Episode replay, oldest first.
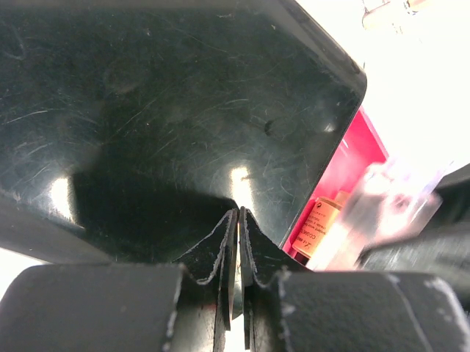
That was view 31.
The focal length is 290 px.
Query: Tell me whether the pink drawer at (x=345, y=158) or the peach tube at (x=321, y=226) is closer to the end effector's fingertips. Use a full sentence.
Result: For the pink drawer at (x=345, y=158) versus the peach tube at (x=321, y=226), the item nearer the tool tip is the peach tube.
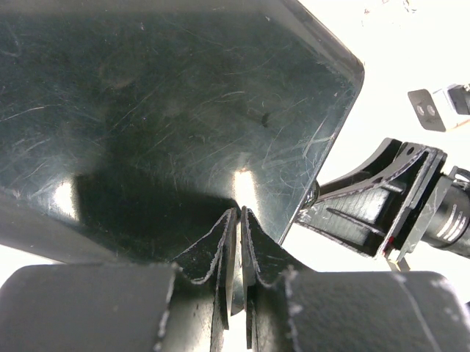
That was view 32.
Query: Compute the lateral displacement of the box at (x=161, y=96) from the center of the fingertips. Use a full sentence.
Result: The horizontal offset in the image from the tool tip to the box at (x=161, y=96) is 3.6 centimeters left.
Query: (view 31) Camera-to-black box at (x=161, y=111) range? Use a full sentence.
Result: The estimated depth of the black box at (x=161, y=111) from the camera is 14.0 centimeters.
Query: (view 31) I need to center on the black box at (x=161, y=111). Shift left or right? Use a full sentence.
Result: The black box at (x=161, y=111) is positioned to the gripper's left.
